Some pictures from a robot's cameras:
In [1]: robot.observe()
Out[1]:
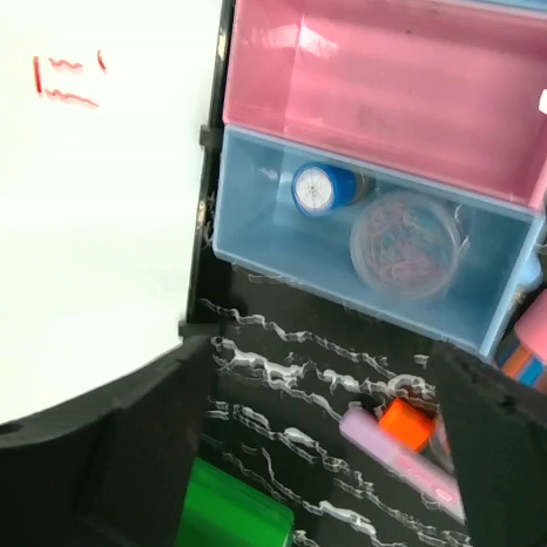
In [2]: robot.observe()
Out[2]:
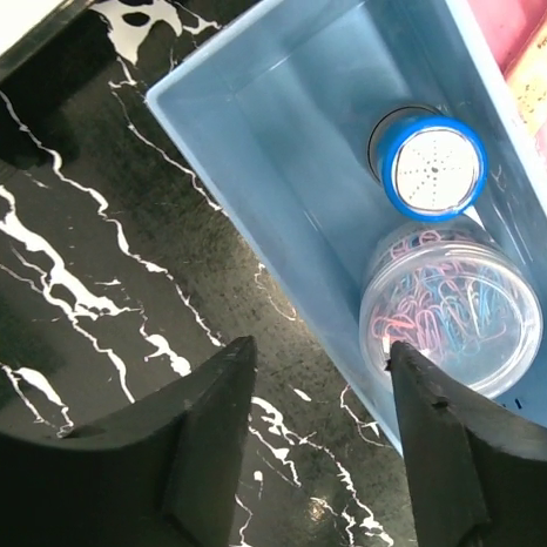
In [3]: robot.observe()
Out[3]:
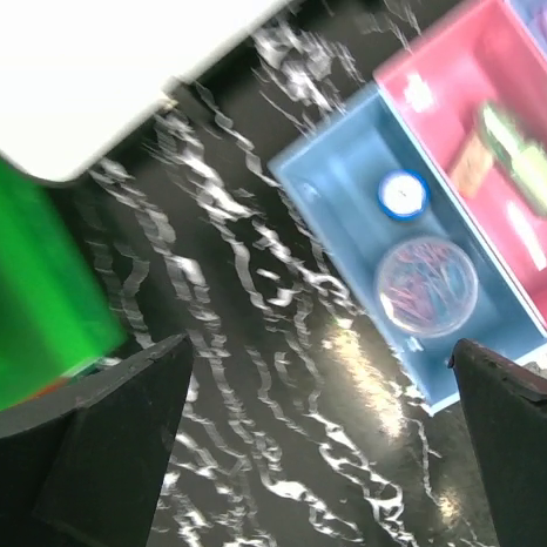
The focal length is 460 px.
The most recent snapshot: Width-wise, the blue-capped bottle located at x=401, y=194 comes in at one inch.
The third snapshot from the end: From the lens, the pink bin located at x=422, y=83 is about eleven inches away.
